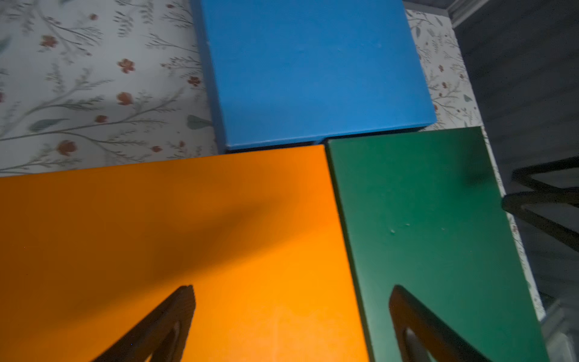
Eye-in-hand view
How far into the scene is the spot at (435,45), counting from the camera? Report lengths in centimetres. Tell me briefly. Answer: The depth of the spot at (435,45) is 47.4 centimetres.
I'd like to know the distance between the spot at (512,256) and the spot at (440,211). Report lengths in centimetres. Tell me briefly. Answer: The distance from the spot at (512,256) to the spot at (440,211) is 12.8 centimetres.
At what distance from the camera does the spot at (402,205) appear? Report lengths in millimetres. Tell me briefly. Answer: Seen from the camera, the spot at (402,205) lies at a depth of 201 millimetres.
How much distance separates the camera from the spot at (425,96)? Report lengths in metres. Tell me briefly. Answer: The spot at (425,96) appears at a camera distance of 0.243 metres.
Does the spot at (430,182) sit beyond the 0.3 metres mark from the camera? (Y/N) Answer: N.
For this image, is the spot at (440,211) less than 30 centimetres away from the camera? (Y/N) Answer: Y.
